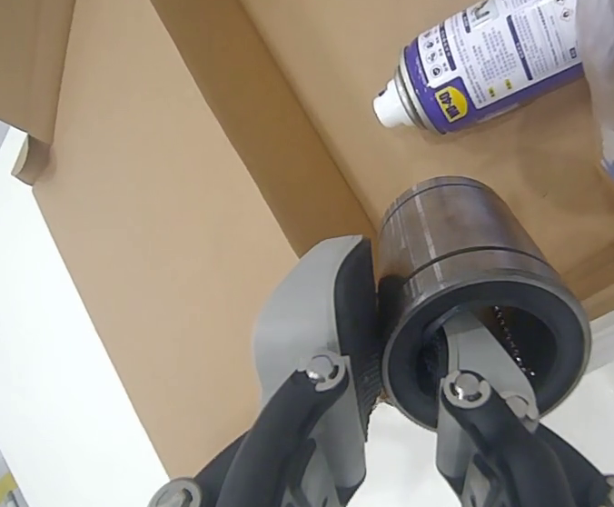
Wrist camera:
<question>Is the blue-and-white spray can seen at column 487, row 58 further back in the scene than the spot at pixel column 312, row 450? (yes/no)</question>
<answer>Yes</answer>
<question>Which has more distance from the camera: the spot at pixel column 444, row 185 or the spot at pixel column 469, row 399?</question>
<answer>The spot at pixel column 444, row 185</answer>
<question>Which is at less depth: the spot at pixel column 330, row 394 or the spot at pixel column 187, row 119?</question>
<answer>The spot at pixel column 330, row 394</answer>
<question>What distance separates the dark metal cylindrical sleeve seen at column 471, row 283 from the camera? Give it in centimeters.</question>
<answer>9.2 cm</answer>
<question>Depth comparison between the spot at pixel column 508, row 376 and the spot at pixel column 180, row 346: which is farther?</question>
<answer>The spot at pixel column 180, row 346</answer>
<question>what is distance between the dark metal cylindrical sleeve seen at column 471, row 283 and the blue-and-white spray can seen at column 487, row 58
Give it in centimeters.</question>
<answer>11.5 cm</answer>
